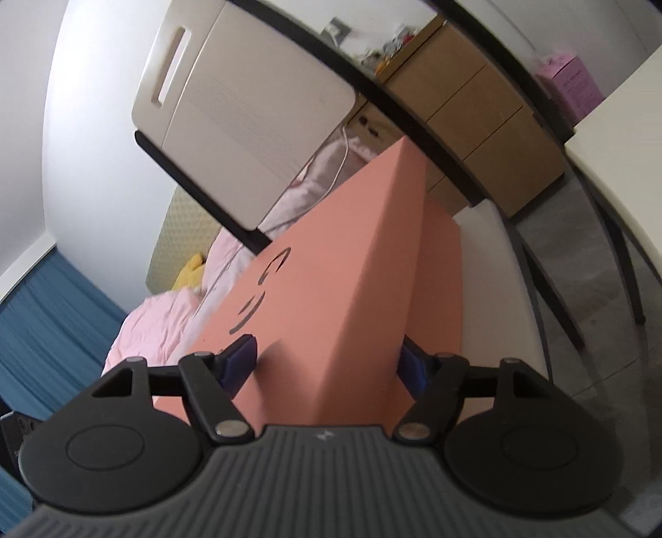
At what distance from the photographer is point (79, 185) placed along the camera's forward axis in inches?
70.86

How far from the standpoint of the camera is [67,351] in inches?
83.93

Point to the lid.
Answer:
[331, 290]

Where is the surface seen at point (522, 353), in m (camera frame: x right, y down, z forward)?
(0.131, 0.057, 0.165)

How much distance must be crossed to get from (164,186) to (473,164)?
5.153 feet

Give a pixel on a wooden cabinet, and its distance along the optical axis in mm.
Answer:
(468,104), 631 mm

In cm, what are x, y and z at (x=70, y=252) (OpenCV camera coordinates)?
(-260.8, -14.1, 243.4)

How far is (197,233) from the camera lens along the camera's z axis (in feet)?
5.139

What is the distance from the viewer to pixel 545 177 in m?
0.683

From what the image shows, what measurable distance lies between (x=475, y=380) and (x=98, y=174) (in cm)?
235.8

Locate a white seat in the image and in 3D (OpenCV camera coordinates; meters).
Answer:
(492, 282), at (0.149, 0.014, 0.241)

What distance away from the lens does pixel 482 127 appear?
0.657m

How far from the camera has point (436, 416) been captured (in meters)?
0.060

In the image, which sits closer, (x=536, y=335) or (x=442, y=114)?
(x=536, y=335)

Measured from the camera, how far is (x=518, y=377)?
0.074 meters

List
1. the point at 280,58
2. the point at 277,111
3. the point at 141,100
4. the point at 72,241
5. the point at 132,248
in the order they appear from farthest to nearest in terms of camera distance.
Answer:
the point at 72,241 → the point at 132,248 → the point at 141,100 → the point at 277,111 → the point at 280,58

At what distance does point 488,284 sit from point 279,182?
0.306 meters

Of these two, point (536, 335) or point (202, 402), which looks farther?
point (536, 335)

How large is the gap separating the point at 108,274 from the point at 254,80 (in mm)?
2812

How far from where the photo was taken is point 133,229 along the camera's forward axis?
6.169 feet

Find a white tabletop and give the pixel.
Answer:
(621, 137)
